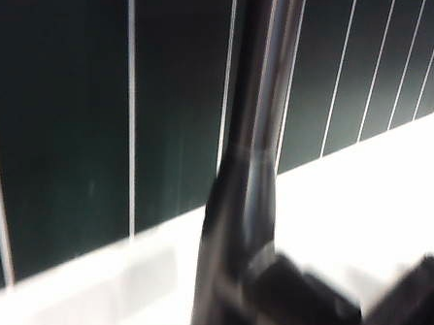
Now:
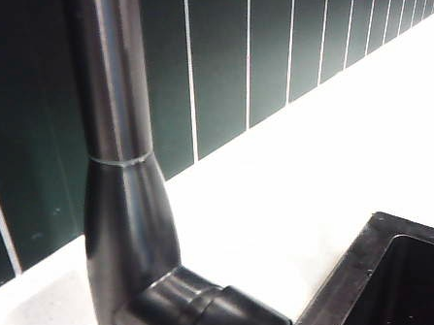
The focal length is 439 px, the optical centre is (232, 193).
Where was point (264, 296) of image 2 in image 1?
hidden
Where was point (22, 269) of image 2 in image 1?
[135, 234]
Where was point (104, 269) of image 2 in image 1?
[216, 238]
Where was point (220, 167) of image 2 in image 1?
[293, 185]
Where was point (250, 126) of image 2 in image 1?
[323, 155]
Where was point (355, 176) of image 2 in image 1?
[411, 218]
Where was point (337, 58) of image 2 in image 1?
[408, 109]
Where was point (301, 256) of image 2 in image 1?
[355, 277]
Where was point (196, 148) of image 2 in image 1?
[277, 165]
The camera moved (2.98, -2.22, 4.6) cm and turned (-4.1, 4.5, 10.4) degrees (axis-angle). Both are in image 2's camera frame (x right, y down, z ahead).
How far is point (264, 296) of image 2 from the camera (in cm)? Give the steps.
In image 1: hidden, so can't triangulate
Estimated depth ~ 30.5 cm
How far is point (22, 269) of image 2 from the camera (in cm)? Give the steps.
In image 1: (135, 234)
Lens distortion: small
Without the rotation = (135, 234) rotated by (4.1, -4.5, -10.4) degrees = (105, 223)
Shift in x = 105 - 22 = 83 px
Pixels from centre = 105 - 232 = -127 px
Depth = (focal length * move right - pixels from centre * move ahead) / shift = (439 * 2.98 - (-127) * 4.6) / 83 = (1308.22 - (-584.2)) / 83 = 1892.42 / 83 = 22.8 cm
